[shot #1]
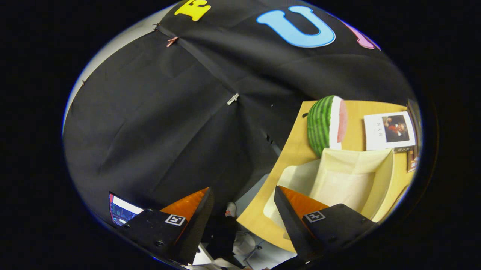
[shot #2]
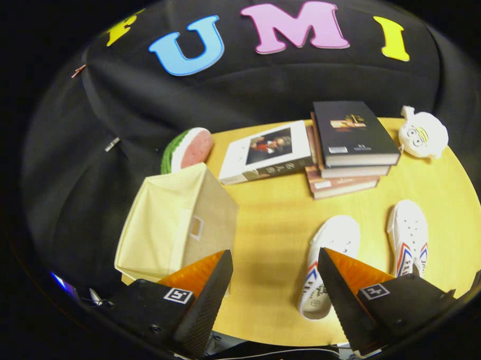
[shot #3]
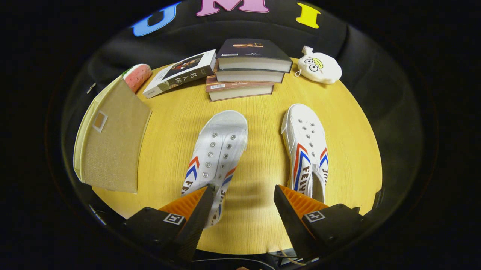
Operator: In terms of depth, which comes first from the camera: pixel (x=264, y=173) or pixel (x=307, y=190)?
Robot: Looking at pixel (x=264, y=173) and pixel (x=307, y=190), the camera sits closer to pixel (x=307, y=190).
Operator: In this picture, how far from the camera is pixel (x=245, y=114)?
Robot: The scene depth at pixel (x=245, y=114) is 28.2 cm.
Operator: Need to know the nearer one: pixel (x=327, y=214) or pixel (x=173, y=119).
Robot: In the comparison between pixel (x=327, y=214) and pixel (x=173, y=119), the closer to the camera is pixel (x=327, y=214).
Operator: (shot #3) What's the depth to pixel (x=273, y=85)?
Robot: Pixel (x=273, y=85) has a depth from the camera of 28.5 cm.
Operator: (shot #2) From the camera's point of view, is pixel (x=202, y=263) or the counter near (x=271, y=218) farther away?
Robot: Of the counter near (x=271, y=218) and pixel (x=202, y=263), the one farther from the camera is the counter near (x=271, y=218).
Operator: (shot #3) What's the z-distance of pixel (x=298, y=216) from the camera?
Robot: Judging by eye, pixel (x=298, y=216) is 7.3 cm from the camera.
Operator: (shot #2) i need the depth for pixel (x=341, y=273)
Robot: From the lens, pixel (x=341, y=273) is about 8.3 cm away.
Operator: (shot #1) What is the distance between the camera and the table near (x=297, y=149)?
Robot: Seen from the camera, the table near (x=297, y=149) lies at a depth of 53.8 cm.
